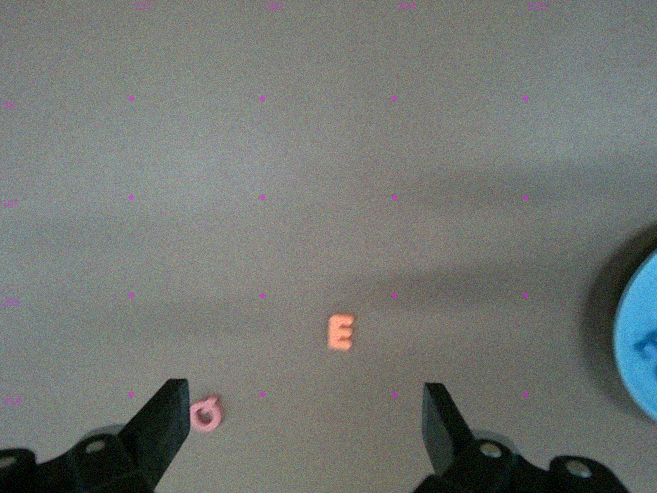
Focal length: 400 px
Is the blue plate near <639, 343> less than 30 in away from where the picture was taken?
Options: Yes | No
Yes
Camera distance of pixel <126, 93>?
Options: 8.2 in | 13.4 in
13.4 in
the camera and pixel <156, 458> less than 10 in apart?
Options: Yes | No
Yes
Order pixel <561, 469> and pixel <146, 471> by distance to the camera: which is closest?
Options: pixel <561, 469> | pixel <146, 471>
pixel <561, 469>
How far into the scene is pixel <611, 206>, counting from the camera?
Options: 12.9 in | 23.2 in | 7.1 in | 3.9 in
12.9 in
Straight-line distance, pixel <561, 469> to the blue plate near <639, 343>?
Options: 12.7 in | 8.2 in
12.7 in
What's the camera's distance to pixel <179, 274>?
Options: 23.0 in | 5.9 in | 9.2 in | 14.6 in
14.6 in
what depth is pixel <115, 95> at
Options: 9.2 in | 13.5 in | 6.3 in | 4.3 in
13.5 in
